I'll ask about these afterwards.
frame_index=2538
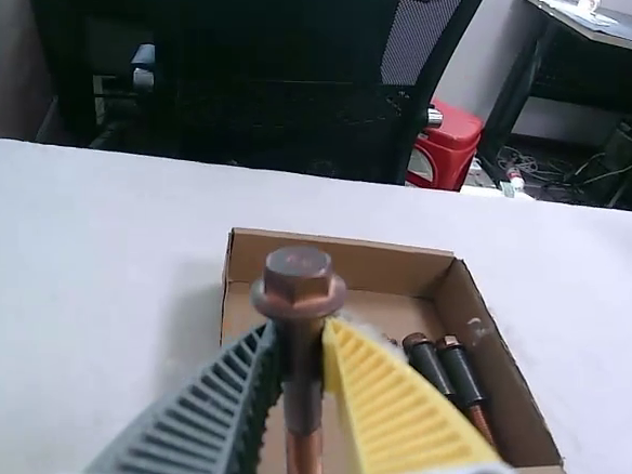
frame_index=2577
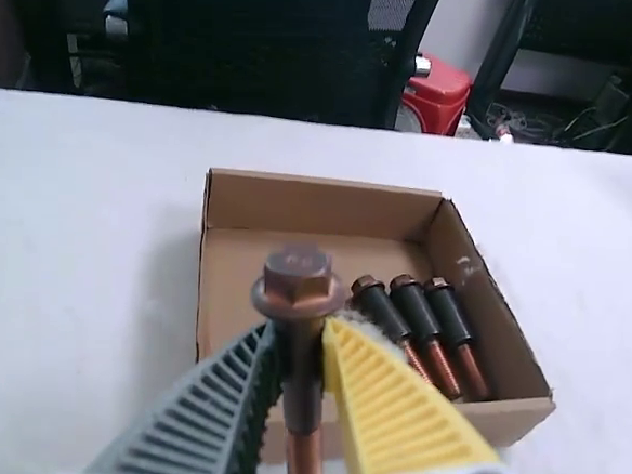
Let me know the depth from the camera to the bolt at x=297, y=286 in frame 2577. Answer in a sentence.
The bolt at x=297, y=286 in frame 2577 sits 11.1 centimetres from the camera.
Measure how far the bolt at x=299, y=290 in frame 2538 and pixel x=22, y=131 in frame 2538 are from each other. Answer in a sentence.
Measured point to point, the bolt at x=299, y=290 in frame 2538 and pixel x=22, y=131 in frame 2538 are 115.2 centimetres apart.
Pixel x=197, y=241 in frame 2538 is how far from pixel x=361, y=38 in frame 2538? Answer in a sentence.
Going straight from pixel x=361, y=38 in frame 2538 to pixel x=197, y=241 in frame 2538 covers 47.1 centimetres.
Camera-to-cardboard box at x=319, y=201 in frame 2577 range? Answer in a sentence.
The cardboard box at x=319, y=201 in frame 2577 has a depth from the camera of 31.2 centimetres.
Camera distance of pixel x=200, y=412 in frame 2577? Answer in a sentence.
The estimated depth of pixel x=200, y=412 in frame 2577 from the camera is 9.6 centimetres.
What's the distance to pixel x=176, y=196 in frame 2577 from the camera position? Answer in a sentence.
From where the picture was taken, pixel x=176, y=196 in frame 2577 is about 33.0 centimetres away.
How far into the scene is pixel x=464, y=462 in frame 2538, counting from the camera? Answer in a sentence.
From where the picture was taken, pixel x=464, y=462 in frame 2538 is about 8.2 centimetres away.
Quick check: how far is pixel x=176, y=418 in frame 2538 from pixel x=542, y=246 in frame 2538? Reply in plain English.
Straight-line distance, pixel x=176, y=418 in frame 2538 to pixel x=542, y=246 in frame 2538: 43.8 centimetres.
